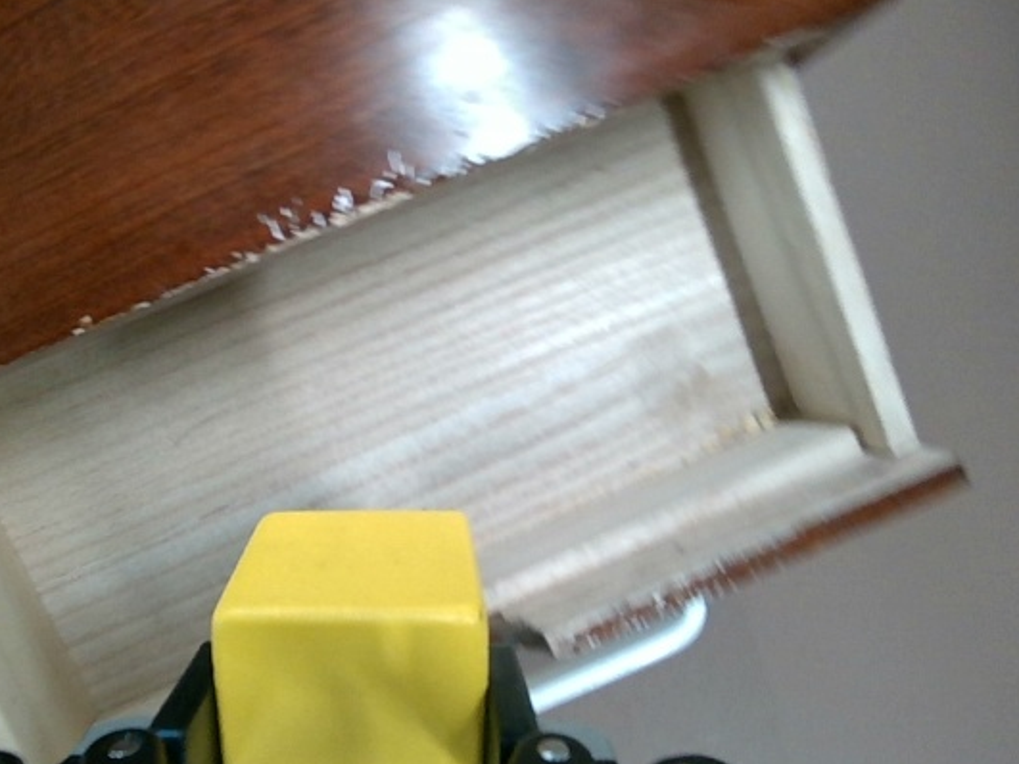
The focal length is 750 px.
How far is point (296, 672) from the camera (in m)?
0.132
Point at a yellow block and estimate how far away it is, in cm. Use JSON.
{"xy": [350, 638], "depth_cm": 13.1}
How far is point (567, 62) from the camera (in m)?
0.194
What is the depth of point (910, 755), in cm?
43.2
